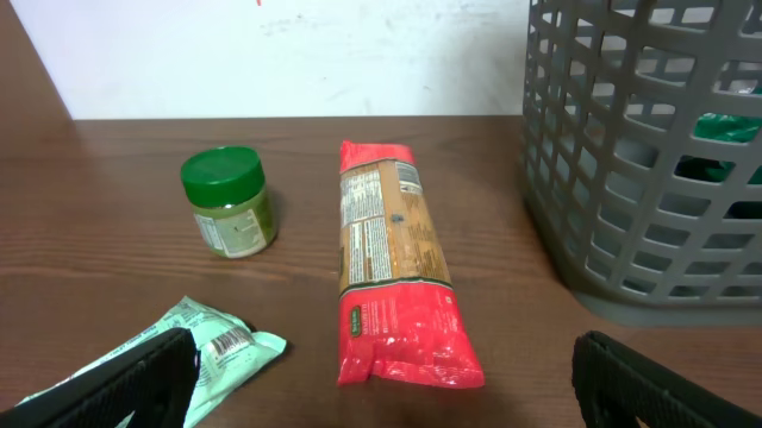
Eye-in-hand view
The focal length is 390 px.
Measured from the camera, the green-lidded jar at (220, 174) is 316 millimeters away.
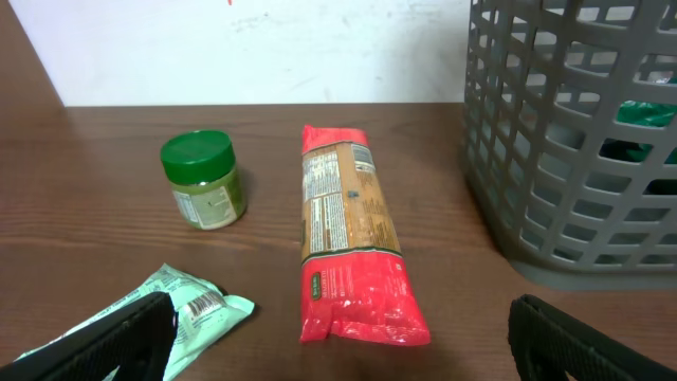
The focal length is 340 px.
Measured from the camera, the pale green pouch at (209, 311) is 240 millimeters away.
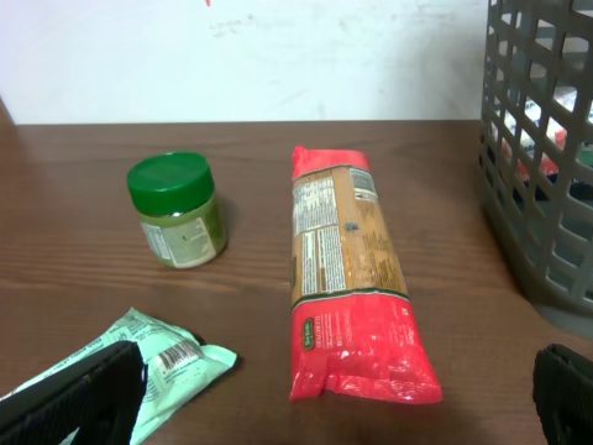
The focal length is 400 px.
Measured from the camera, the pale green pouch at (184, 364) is 240 millimeters away.
